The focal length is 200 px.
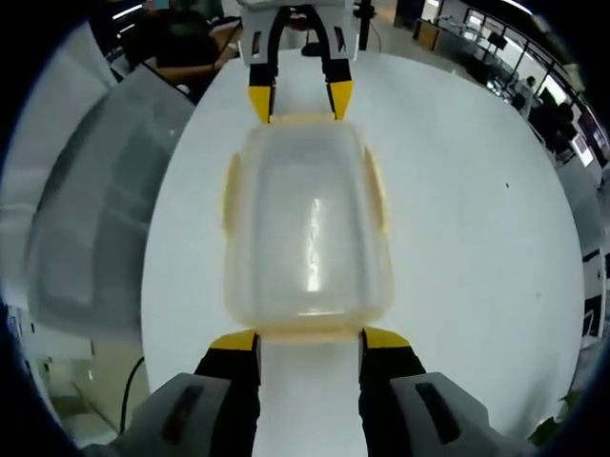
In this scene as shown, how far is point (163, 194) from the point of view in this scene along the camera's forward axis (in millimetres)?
232

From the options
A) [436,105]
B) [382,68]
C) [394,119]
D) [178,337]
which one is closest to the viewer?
[178,337]

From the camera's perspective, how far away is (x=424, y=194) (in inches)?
8.68

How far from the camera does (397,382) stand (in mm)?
52

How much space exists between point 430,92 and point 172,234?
1.869 feet

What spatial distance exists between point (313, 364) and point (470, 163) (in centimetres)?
37.0

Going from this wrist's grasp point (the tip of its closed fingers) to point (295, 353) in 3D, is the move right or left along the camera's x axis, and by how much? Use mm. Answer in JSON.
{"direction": "left", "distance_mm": 23}

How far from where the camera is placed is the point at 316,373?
6.25 inches

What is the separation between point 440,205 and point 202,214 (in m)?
0.296

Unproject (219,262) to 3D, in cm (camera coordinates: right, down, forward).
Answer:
(-9.4, 3.1, 19.8)

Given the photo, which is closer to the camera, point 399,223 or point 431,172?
point 399,223

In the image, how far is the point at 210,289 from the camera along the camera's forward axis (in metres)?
0.189

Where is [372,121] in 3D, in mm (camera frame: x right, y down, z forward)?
(99, -174, 267)

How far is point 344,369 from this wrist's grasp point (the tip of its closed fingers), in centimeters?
8.5

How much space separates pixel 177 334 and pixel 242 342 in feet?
0.503

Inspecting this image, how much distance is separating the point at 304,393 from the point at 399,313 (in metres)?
0.124

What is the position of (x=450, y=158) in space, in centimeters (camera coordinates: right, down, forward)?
(22.4, -11.8, 24.3)

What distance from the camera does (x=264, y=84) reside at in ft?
0.468

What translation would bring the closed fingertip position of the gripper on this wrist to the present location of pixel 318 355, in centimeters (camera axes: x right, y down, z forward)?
(-0.1, 6.0, 3.8)

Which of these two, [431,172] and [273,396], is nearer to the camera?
[273,396]

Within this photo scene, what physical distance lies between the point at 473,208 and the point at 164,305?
0.421 m

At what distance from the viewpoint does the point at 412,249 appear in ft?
0.647

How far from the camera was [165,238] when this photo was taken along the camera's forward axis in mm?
209

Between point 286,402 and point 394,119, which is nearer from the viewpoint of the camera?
point 286,402

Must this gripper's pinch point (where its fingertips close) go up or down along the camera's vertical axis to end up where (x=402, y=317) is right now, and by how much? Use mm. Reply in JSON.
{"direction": "down", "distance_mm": 29}

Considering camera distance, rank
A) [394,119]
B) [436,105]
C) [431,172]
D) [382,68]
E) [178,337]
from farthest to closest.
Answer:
[382,68]
[436,105]
[394,119]
[431,172]
[178,337]

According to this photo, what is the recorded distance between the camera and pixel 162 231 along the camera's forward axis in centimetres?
21.3
